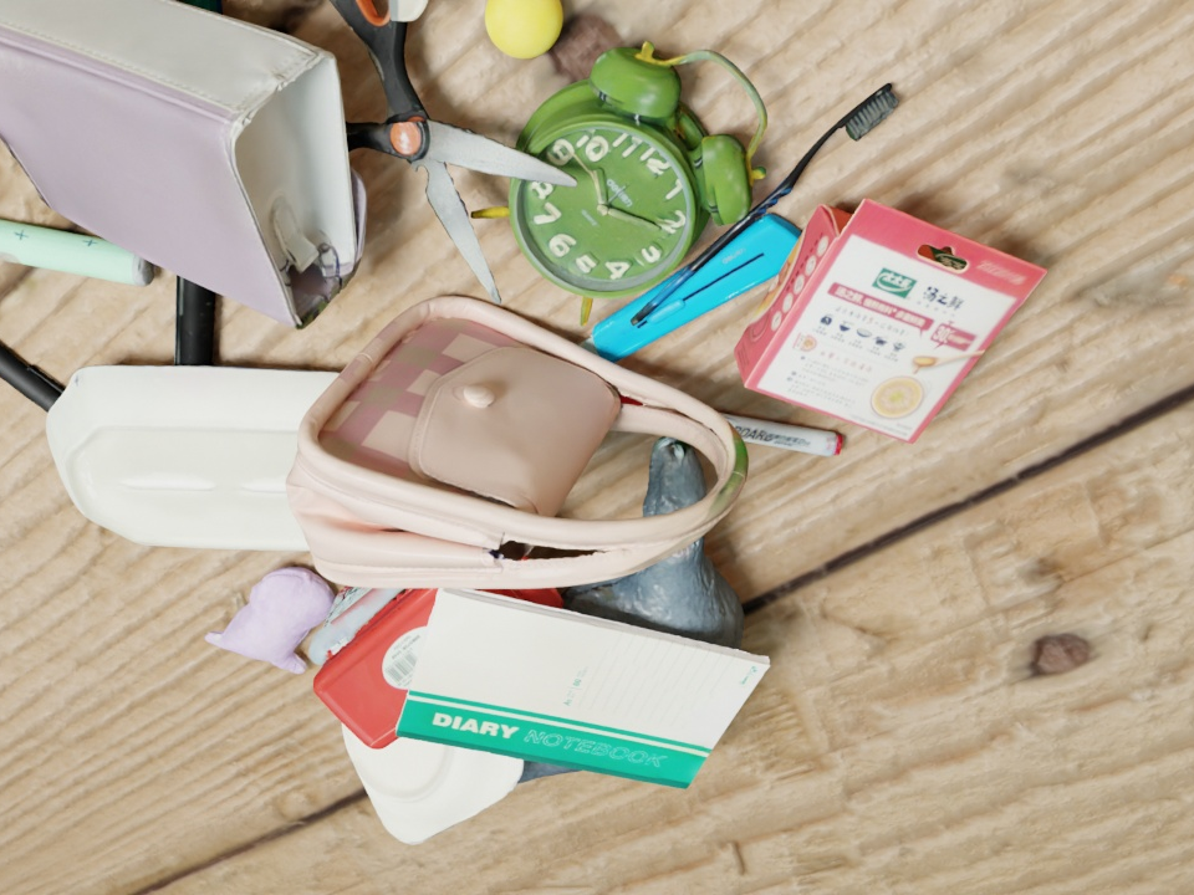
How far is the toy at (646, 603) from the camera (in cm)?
78.3
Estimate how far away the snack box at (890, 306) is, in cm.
63.1
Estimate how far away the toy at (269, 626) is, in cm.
87.7
